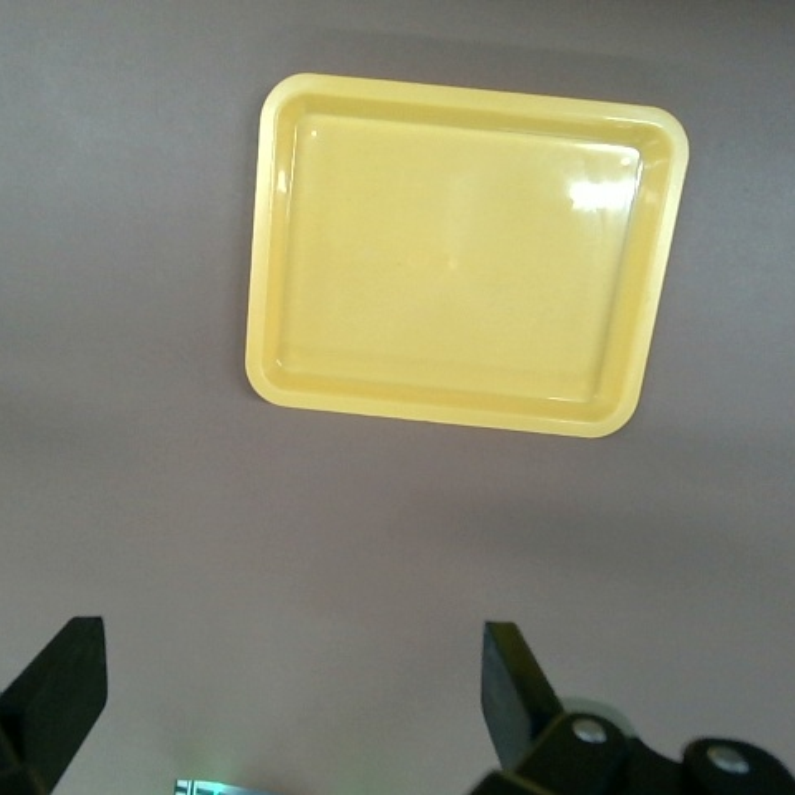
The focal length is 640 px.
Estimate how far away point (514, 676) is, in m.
0.122
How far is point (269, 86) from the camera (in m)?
0.518
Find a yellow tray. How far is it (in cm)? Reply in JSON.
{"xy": [461, 244], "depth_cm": 54.1}
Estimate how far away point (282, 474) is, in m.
0.594
